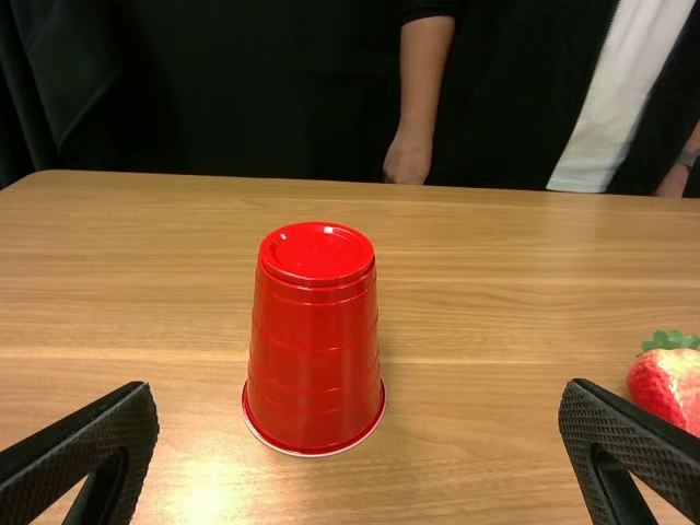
With pixel (208, 392) set to zero depth, pixel (570, 44) sits at 29.1 cm.
Pixel (391, 207) is at a depth of 55.2 cm.
The depth gap between pixel (416, 226) and the farther pixel (568, 188) is 16.9 cm.
In the real scene, pixel (416, 226) and pixel (284, 376) are separated by 31.8 cm, point to point.
The distance of pixel (673, 229) from pixel (568, 188) is about 16.6 cm.
Comparing how far pixel (284, 376) and pixel (673, 229) are from the camera, the farther is pixel (673, 229).
